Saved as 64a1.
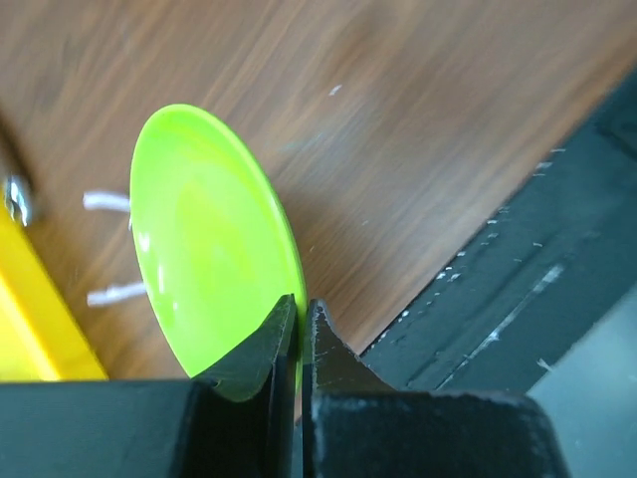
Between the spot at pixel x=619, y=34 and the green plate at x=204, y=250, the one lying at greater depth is the spot at pixel x=619, y=34.
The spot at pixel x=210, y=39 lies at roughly 330 mm from the camera.
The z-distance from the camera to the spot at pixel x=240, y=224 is 168 mm.
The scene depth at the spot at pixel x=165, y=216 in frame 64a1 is 204 mm.
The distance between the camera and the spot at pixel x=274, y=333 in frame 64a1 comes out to 103 mm.
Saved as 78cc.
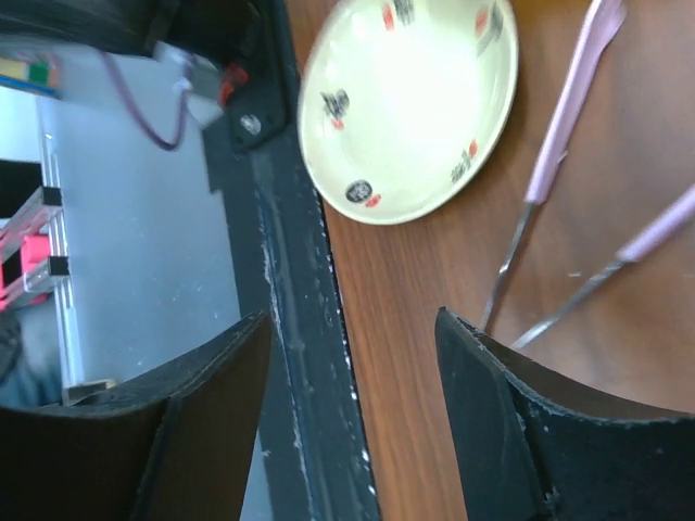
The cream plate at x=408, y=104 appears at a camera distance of 261 mm.
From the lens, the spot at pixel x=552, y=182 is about 216 mm away.
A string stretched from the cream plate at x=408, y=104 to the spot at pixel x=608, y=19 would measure 109 mm.
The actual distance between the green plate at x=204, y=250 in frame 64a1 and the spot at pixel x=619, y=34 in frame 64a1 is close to 335 mm.
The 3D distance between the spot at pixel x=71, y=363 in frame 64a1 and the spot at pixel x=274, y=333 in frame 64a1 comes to 300 mm.
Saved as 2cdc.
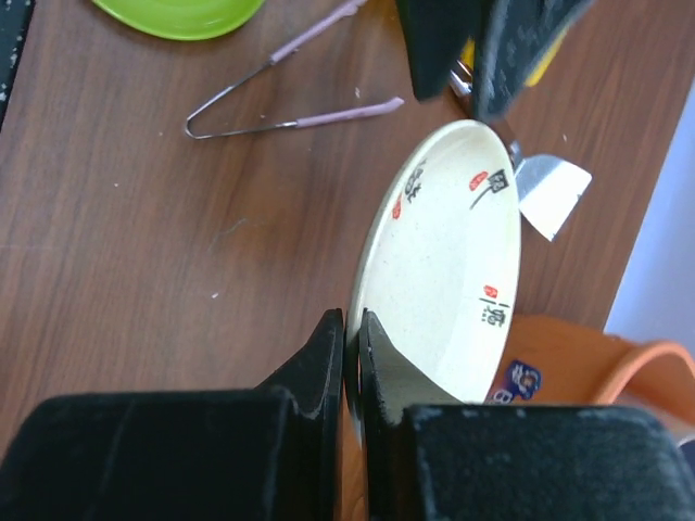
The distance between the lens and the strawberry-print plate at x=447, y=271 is 203 mm.
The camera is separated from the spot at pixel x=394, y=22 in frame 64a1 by 308 mm.
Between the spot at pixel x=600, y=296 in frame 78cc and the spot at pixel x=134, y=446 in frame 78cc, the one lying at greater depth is the spot at pixel x=600, y=296 in frame 78cc.
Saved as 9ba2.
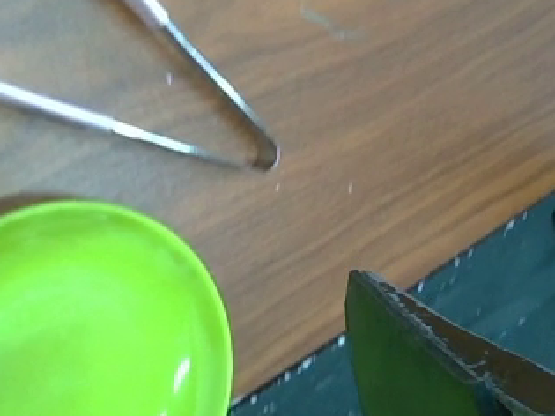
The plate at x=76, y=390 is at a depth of 276 mm.
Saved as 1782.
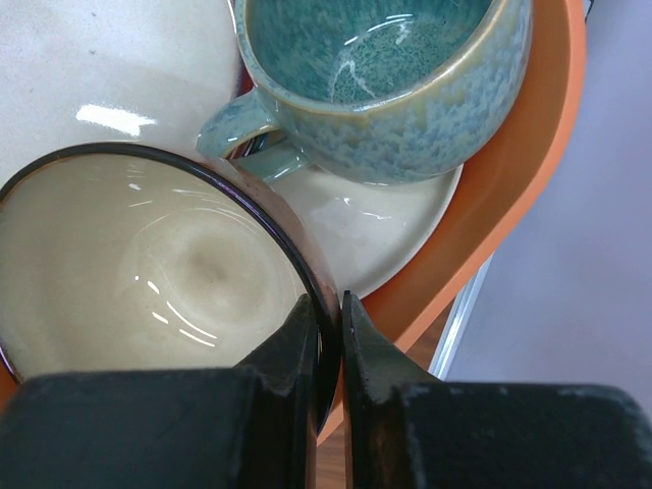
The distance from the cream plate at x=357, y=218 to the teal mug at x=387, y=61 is 79 mm.
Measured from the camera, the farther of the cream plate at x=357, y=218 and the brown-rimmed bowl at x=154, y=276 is the cream plate.
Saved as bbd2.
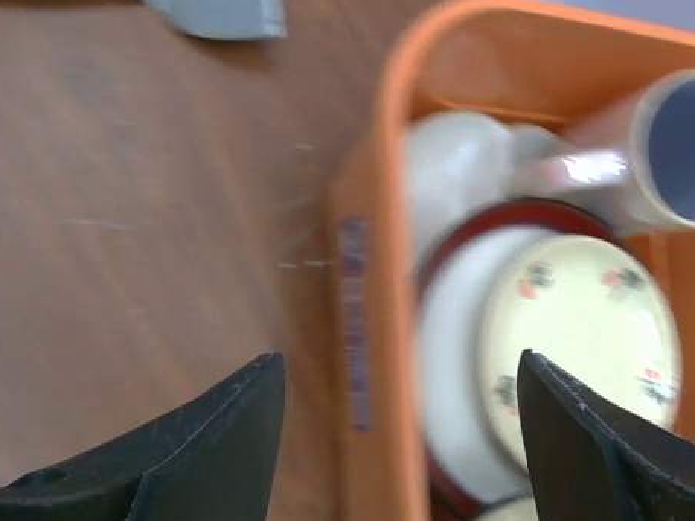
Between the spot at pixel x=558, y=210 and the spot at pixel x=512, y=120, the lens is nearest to the spot at pixel x=558, y=210.
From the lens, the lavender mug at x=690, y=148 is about 336 mm away.
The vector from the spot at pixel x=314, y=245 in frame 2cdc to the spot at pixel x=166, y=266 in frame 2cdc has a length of 124 mm.
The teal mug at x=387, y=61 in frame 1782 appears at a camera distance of 198 mm.
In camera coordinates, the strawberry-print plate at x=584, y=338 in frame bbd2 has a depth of 349 mm.
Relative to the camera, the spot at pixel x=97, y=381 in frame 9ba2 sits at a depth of 282 mm.
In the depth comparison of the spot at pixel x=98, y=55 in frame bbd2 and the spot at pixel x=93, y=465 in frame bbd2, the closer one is the spot at pixel x=93, y=465 in frame bbd2.
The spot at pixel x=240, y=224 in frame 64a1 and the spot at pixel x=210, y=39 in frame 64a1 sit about 240 mm from each other.
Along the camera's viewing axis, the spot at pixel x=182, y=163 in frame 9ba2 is 302 mm out.
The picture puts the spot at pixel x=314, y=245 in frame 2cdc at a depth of 383 mm.
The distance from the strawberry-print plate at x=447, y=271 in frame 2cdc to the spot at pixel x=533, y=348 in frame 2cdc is 281 mm.
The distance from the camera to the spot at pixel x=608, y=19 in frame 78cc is 191 mm.
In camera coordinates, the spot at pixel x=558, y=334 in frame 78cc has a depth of 216 mm.
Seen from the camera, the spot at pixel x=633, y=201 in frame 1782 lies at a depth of 301 mm.
